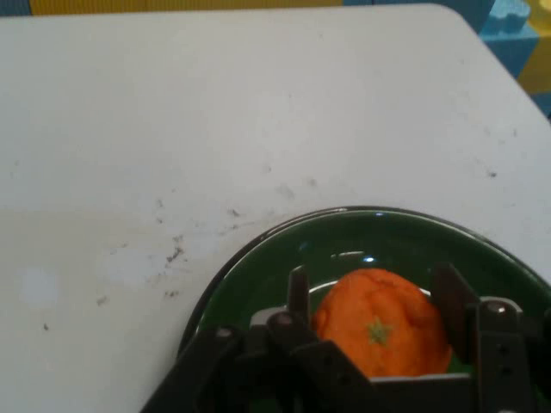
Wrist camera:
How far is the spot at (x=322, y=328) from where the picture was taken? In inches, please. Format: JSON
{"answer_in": 6.6}
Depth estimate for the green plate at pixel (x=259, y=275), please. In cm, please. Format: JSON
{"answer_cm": 29.8}
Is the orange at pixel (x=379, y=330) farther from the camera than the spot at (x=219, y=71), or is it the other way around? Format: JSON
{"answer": "spot at (x=219, y=71)"}
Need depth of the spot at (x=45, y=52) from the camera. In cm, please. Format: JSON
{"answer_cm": 41.5}
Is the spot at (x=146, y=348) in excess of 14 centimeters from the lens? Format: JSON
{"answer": true}
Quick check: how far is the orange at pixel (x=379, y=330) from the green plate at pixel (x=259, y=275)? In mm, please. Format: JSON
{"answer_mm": 141}
